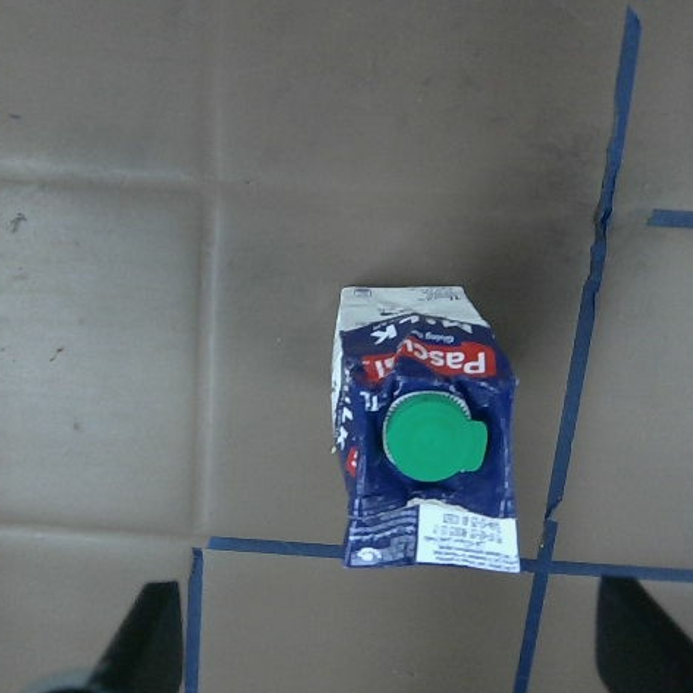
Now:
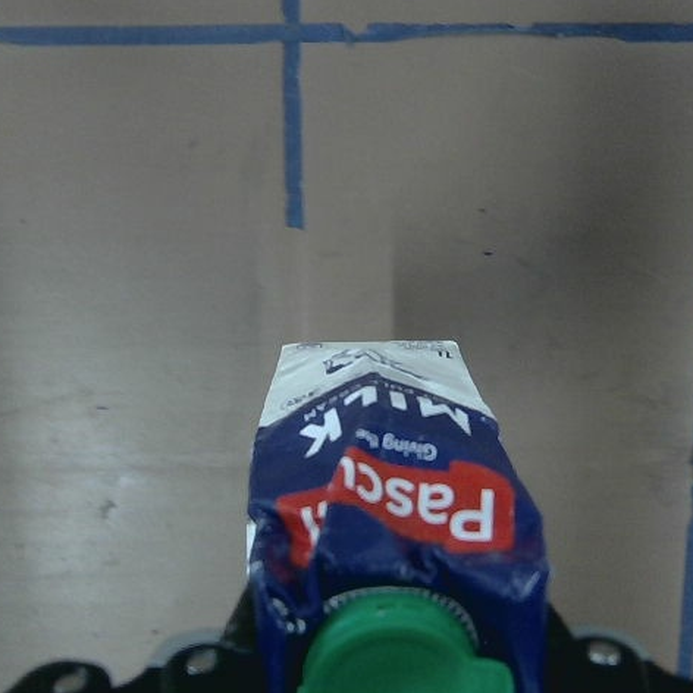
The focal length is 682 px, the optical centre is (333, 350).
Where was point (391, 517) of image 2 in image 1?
moved
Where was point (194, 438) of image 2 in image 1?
[103, 154]
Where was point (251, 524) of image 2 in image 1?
moved
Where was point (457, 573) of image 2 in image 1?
moved
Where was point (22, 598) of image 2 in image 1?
out of view
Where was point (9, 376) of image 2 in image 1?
out of view
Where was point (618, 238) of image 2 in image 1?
out of view
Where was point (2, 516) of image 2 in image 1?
out of view
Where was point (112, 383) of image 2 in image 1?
[23, 90]
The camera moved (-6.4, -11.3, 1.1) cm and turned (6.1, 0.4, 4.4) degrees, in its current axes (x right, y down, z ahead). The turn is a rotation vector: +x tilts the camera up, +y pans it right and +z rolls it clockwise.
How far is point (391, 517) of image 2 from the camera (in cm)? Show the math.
Match in image 1: it moved, so can't triangulate
Estimated depth ≈ 12.9 cm
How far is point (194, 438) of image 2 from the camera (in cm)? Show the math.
Match in image 1: (103, 154)
Lens distortion: small
Without the rotation = (103, 154) rotated by (-6.1, -0.4, -4.4) degrees = (92, 248)
Parallax in y = 248 − 438 = -190 px
Pixels from centre = 248 − 350 = -102 px
Depth = (focal length × move down − pixels from centre × move ahead) ÷ parallax = (682 × (-11.3) − (-102) × 1.1) ÷ (-190) = (-7706.6 − (-112.2)) ÷ (-190) = -7594.4 ÷ (-190) = 40.0 cm
